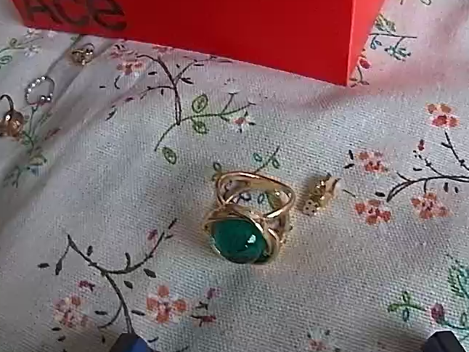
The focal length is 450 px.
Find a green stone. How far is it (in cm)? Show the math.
Pixel: (239, 240)
Edge pixels: (222, 219), (253, 262)
Apparent size = sqrt((253 - 222)^2 + (262 - 219)^2) = 53 px
Physical size: about 1.5 cm
Distance = focal length * physical size / apparent size = 450 * 1.5 / 53 = 12.7 cm
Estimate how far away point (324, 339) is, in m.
0.117
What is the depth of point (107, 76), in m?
0.164
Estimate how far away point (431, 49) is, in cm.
17.3
